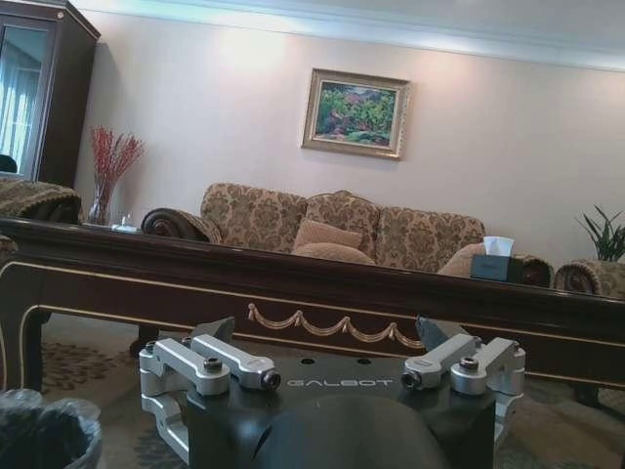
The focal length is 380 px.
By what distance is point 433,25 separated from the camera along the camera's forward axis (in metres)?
3.121

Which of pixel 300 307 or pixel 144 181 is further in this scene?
pixel 144 181

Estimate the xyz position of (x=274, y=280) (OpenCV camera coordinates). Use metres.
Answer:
(-0.075, 0.102, 0.883)

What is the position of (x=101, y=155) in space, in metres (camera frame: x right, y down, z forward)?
(-1.571, -0.615, 2.891)

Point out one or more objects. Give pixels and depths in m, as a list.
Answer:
- bin (44,430): 0.520 m

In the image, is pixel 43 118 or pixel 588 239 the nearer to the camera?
pixel 43 118

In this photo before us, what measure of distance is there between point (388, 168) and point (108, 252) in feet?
8.221

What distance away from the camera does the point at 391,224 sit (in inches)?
107.38

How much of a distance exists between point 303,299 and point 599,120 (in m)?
3.377

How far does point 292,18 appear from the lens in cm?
315.0

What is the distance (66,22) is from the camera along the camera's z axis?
2.778 meters

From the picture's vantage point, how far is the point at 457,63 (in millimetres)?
3103

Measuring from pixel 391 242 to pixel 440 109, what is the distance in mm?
1240

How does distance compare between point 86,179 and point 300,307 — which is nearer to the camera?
point 300,307

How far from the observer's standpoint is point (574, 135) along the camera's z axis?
3.043 meters

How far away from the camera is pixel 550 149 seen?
303.7 centimetres

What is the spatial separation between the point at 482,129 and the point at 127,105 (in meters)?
2.908

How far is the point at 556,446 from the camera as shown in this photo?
1242 millimetres
